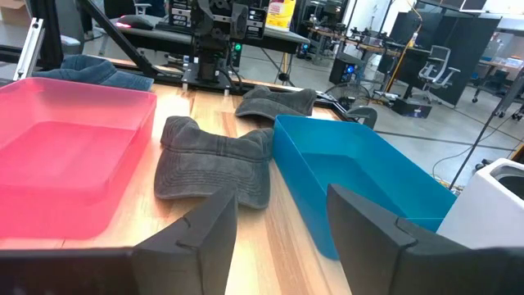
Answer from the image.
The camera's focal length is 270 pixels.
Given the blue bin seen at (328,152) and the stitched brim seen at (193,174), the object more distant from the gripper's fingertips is the blue bin.
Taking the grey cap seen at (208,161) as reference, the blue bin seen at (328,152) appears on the right side in the photo.
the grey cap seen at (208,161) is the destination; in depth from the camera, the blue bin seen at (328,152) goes closer
